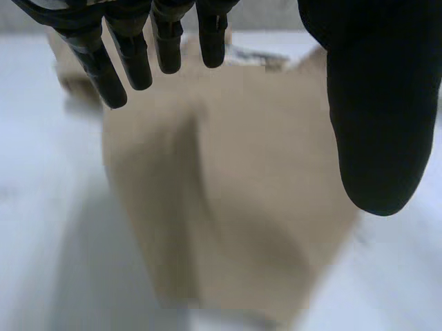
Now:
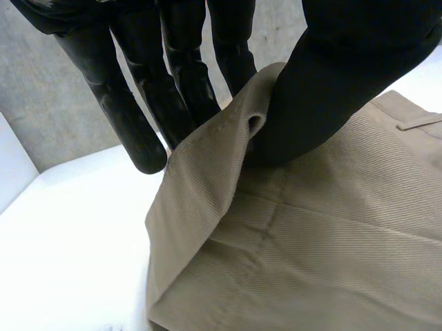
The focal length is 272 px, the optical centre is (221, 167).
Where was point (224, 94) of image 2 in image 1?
[191, 19]
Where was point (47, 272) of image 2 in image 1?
out of view
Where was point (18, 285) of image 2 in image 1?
out of view
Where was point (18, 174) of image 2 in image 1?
out of view
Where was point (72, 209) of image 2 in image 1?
out of view
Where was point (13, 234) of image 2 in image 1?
out of view
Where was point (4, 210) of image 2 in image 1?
out of view
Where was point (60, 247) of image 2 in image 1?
out of view
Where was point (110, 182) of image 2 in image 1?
[44, 77]
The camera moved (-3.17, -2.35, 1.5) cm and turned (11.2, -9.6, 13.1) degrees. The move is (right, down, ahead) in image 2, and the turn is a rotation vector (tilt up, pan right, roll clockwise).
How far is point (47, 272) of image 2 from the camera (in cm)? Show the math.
Same point in image 1: out of view, so can't triangulate
Depth by eye ≈ 32.9 cm
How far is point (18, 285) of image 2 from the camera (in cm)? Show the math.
Same point in image 1: out of view, so can't triangulate
Depth by eye ≈ 32.0 cm
